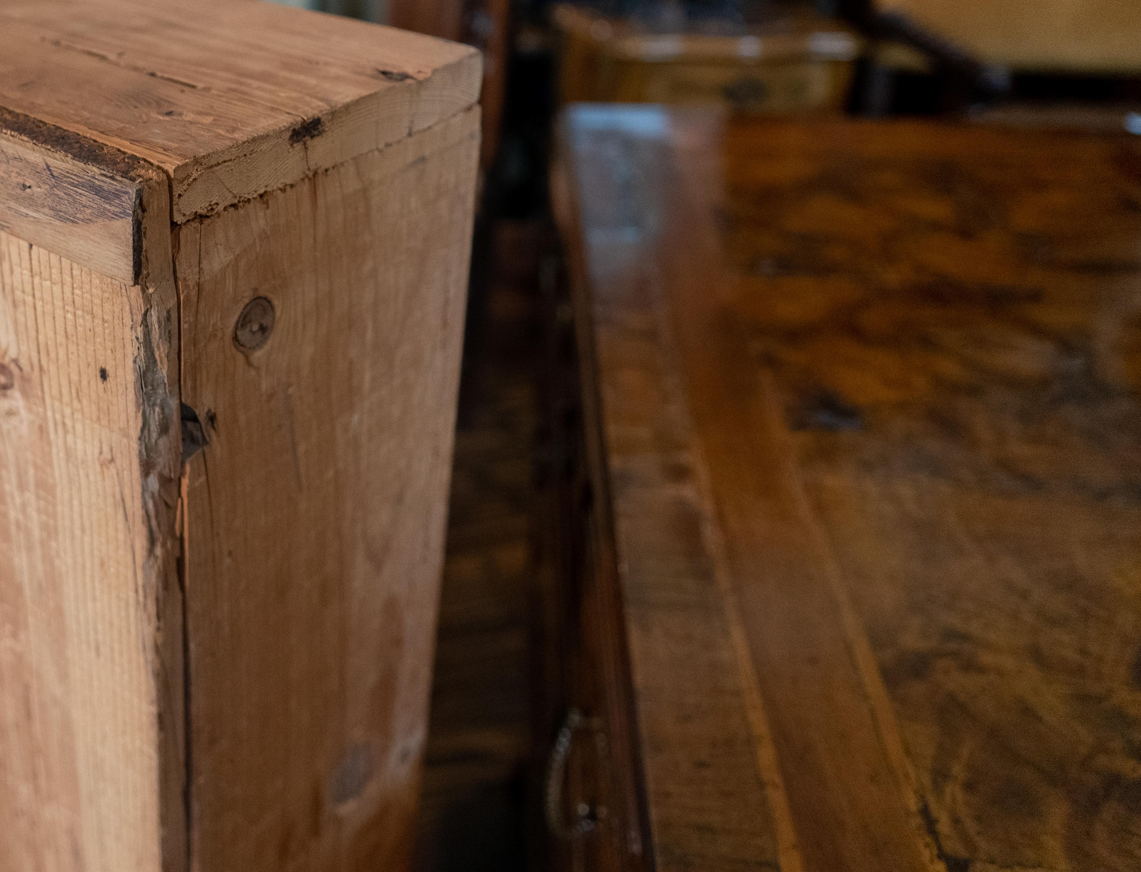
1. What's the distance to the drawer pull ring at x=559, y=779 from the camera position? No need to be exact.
The drawer pull ring at x=559, y=779 sits about 91 cm away.
